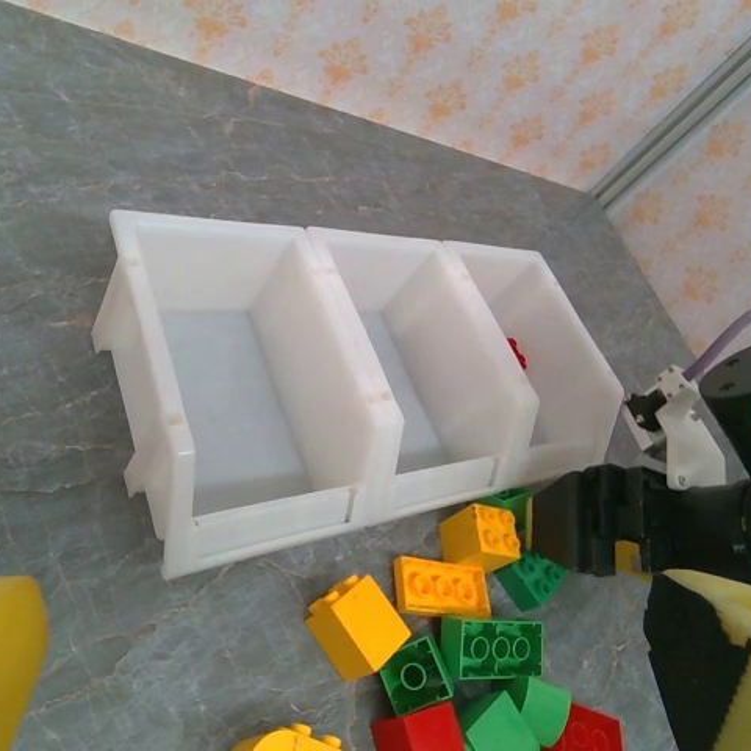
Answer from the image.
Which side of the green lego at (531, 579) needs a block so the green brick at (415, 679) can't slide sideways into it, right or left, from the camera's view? left
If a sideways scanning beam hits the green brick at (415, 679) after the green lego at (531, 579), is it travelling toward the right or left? left
